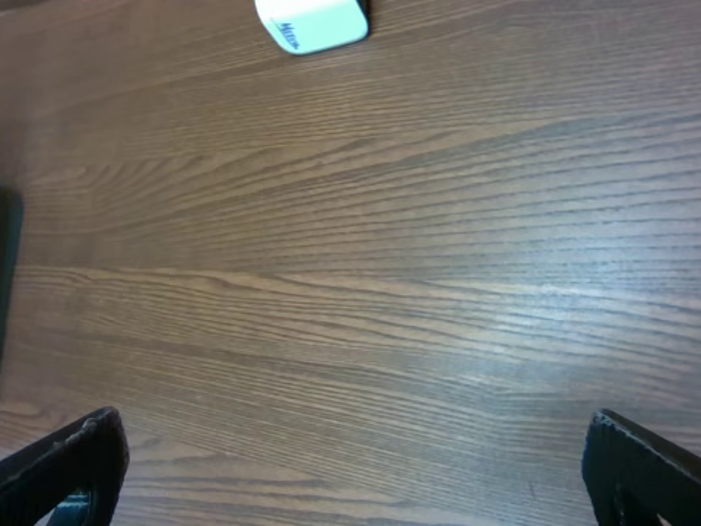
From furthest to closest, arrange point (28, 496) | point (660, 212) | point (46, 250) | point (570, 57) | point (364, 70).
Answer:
1. point (46, 250)
2. point (364, 70)
3. point (570, 57)
4. point (660, 212)
5. point (28, 496)

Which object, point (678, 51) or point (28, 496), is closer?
point (28, 496)

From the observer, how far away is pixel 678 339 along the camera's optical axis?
0.289 meters

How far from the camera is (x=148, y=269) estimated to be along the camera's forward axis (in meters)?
0.495

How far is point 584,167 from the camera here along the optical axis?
12.86 inches

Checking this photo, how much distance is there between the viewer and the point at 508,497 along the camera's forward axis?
317mm

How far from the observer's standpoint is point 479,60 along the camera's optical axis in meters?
0.371

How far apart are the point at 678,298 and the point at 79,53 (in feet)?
2.307

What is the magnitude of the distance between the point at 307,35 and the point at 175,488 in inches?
16.93

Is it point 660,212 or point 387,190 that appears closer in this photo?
point 660,212

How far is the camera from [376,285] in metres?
0.382

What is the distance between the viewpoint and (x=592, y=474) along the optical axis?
9.2 centimetres

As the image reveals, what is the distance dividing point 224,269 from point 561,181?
0.301 metres

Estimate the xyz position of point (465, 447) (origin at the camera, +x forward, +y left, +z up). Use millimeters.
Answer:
(334, -81, -131)

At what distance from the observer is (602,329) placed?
0.307m

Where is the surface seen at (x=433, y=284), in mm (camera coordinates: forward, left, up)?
(361, -63, -16)

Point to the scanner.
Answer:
[313, 22]

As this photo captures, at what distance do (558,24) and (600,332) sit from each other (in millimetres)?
227
